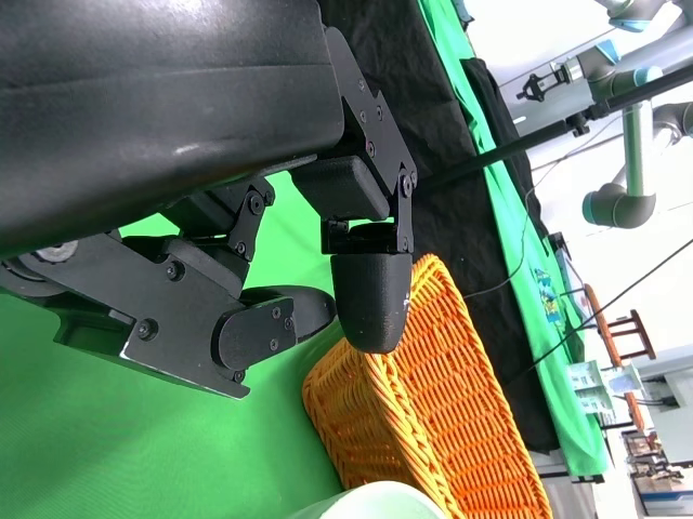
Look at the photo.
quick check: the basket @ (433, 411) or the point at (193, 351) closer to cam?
The point at (193, 351)
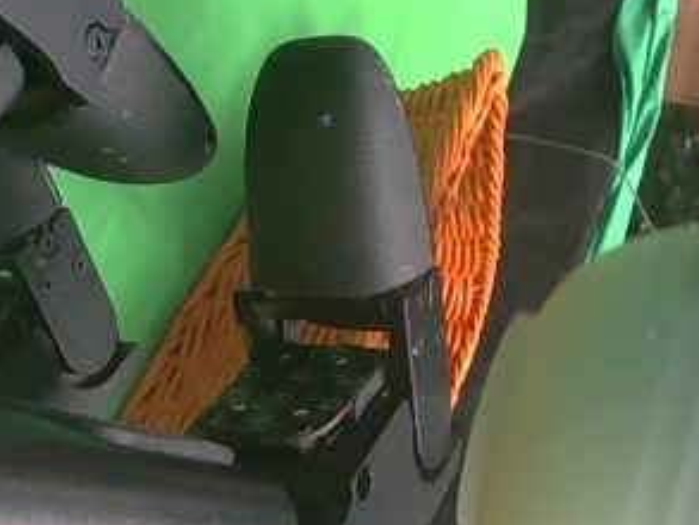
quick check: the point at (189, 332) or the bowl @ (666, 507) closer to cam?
The bowl @ (666, 507)
